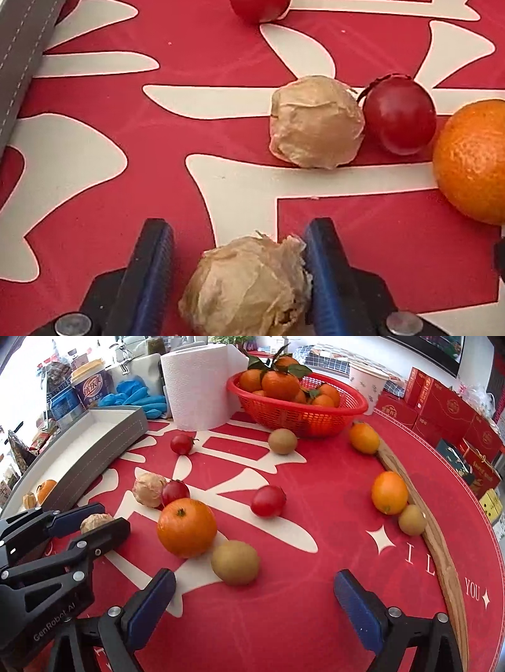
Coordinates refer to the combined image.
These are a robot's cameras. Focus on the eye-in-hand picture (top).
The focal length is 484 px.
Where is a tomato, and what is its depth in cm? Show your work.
Position in the image: (399, 114)
Edge pixels: (388, 74), (410, 157)
Size in the image = √((410 - 388)² + (157 - 74)²) = 86 px
True size ≈ 2.5 cm
Depth = focal length · true size / size in the image = 484 · 2.5 / 86 = 14.1 cm
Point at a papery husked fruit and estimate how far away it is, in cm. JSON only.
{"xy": [248, 305], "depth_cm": 9.6}
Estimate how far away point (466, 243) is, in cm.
12.6
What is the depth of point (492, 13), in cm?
19.1
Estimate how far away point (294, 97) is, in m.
0.130
